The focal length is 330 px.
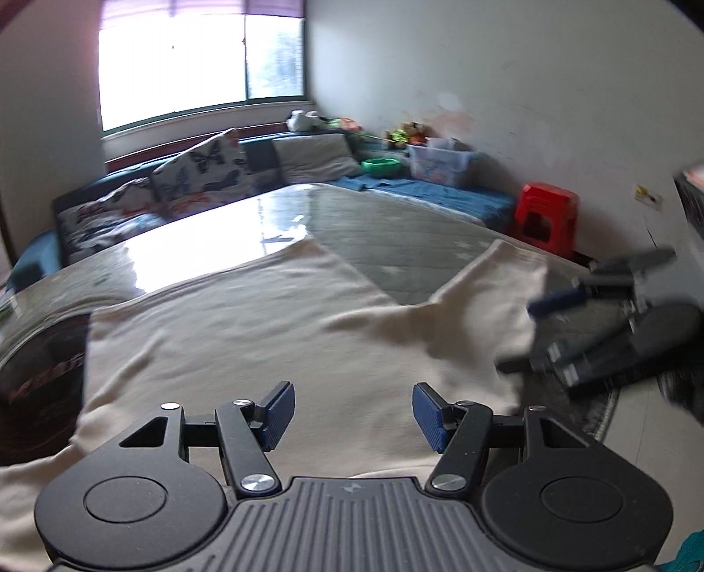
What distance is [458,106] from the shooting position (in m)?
1.833

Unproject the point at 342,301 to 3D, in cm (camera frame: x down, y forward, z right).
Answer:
(-0.7, 29.2, -1.0)

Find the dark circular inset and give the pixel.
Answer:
(40,374)

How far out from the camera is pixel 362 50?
6.946 ft

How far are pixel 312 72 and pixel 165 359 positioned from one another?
11.187 ft

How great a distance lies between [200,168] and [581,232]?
234.5 centimetres

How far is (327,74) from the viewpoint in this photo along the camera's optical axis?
2.511 meters

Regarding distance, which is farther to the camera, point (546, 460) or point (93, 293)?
point (93, 293)

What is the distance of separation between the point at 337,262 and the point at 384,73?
2561 millimetres

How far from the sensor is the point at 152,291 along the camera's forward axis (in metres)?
0.320

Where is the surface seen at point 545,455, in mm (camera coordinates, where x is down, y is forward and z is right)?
(35, 63, 46)

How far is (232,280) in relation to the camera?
13.16 inches

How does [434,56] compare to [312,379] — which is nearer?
[312,379]

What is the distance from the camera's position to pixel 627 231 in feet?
4.431

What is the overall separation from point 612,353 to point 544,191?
1650mm

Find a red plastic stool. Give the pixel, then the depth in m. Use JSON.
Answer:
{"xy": [545, 216], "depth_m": 1.447}

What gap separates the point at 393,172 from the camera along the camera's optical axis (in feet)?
6.946

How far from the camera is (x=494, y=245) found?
0.369 m
